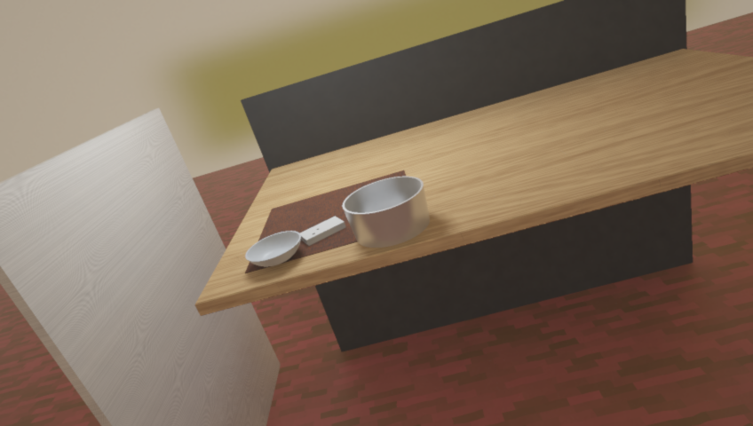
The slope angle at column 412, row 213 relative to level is 86°.
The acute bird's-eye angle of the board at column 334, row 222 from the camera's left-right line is 29°.
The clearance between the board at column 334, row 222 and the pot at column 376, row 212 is 40 mm.
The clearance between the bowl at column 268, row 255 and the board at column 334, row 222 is 13 mm.
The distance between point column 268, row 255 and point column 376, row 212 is 269 mm.
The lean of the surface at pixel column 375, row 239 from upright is 5°.
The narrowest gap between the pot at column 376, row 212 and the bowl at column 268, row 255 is 101 mm.
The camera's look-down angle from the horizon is 23°.
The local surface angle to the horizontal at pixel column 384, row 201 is 86°.
